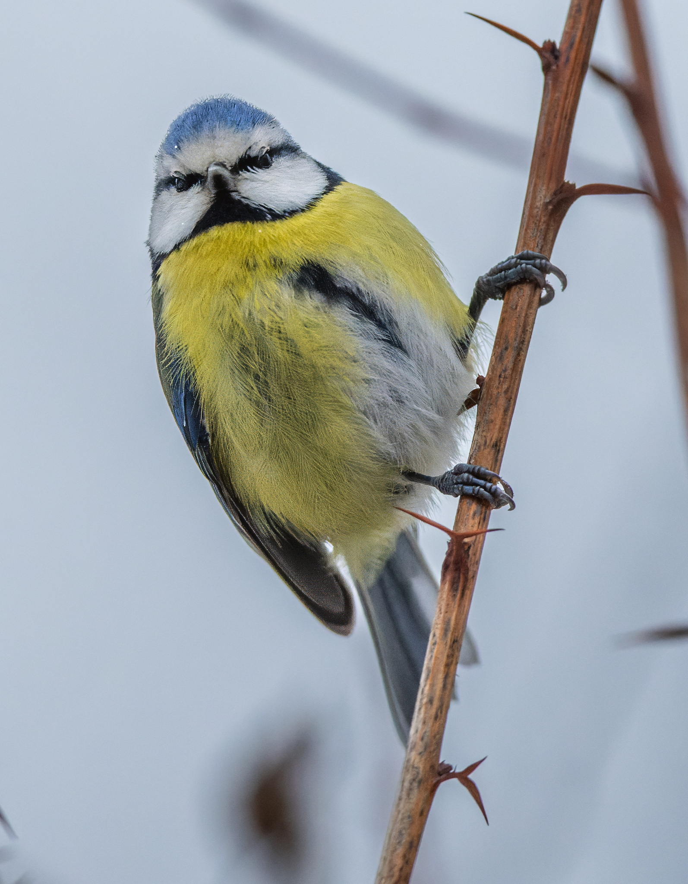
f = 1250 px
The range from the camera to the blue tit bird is 17.4 centimetres.
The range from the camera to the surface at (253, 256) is 17.8 centimetres.
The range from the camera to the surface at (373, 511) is 19.6 centimetres.
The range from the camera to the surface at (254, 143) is 18.9 centimetres.
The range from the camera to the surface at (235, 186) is 18.5 centimetres.
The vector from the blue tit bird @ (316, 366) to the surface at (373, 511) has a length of 3.2 centimetres.
